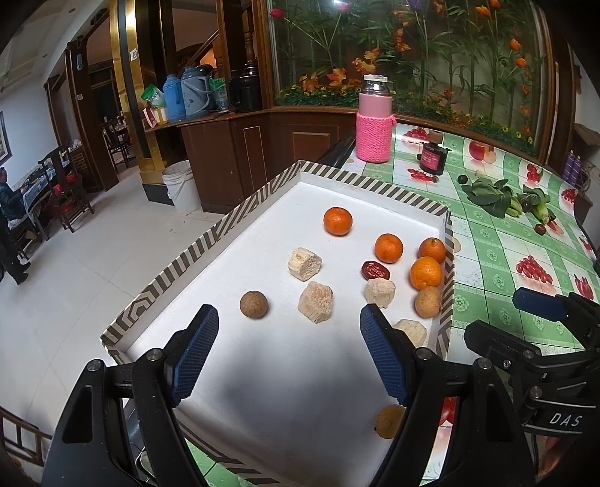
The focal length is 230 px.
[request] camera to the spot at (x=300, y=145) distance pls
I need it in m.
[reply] Approximately 1.312m
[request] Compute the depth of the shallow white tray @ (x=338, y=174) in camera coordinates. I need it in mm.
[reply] Approximately 304mm
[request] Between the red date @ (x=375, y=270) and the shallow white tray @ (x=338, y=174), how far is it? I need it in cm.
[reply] Approximately 15.9cm
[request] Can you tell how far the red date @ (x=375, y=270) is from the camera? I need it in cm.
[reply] Approximately 20.2cm
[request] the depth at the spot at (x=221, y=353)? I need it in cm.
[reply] Approximately 16.1cm
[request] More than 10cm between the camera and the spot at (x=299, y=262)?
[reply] Yes
